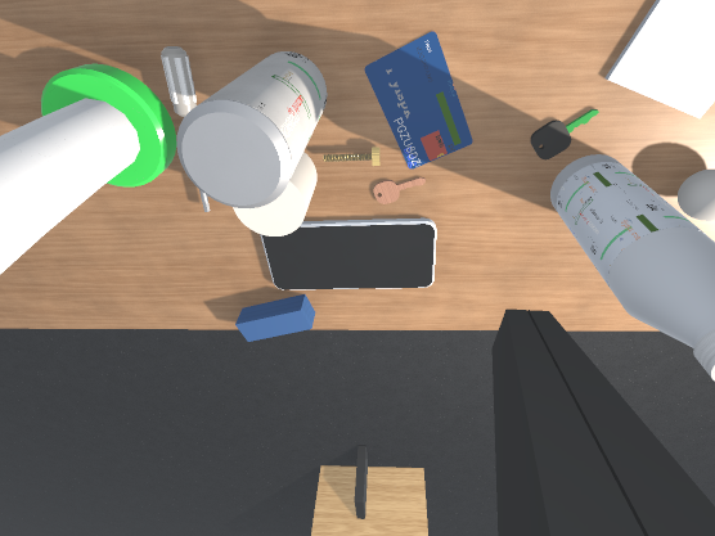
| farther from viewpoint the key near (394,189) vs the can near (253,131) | The key |
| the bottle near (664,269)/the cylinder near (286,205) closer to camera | The bottle |
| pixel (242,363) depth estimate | 1.883m |
